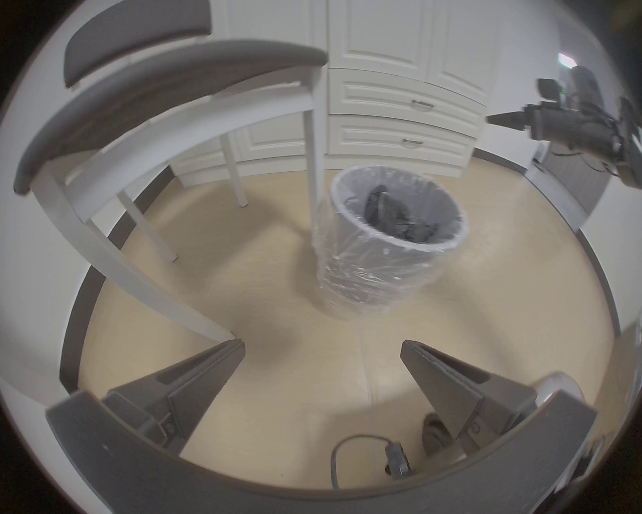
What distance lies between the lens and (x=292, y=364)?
318 mm

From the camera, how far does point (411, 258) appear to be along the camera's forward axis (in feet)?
0.647

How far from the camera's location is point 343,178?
0.287 m

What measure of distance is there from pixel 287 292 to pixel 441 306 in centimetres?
39.6

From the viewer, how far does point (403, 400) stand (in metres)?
0.263

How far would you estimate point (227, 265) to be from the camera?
0.463 meters

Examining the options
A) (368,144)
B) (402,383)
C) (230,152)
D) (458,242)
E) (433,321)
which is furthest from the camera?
(368,144)

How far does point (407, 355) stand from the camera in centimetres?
8.3

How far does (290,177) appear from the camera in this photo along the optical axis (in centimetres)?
75.7

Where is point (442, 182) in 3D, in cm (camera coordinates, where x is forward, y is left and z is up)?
(76.3, -65.6, 40.3)

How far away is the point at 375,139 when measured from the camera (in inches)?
26.27

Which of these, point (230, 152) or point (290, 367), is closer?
point (290, 367)

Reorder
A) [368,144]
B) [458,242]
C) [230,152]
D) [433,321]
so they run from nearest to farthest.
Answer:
[458,242] → [433,321] → [230,152] → [368,144]

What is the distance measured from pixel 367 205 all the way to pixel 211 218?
1.964 ft

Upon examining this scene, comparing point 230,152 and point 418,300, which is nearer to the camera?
point 418,300

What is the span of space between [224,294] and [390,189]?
464mm

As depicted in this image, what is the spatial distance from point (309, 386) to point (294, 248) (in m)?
0.349

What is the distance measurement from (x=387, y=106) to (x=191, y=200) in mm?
965

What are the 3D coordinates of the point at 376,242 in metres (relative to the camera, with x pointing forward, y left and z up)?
(0.201, -0.068, 0.018)

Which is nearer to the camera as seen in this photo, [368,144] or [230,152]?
[230,152]

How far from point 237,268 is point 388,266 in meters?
0.400

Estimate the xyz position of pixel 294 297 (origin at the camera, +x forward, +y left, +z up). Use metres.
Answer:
(0.406, 0.060, -0.095)

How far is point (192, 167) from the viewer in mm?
688
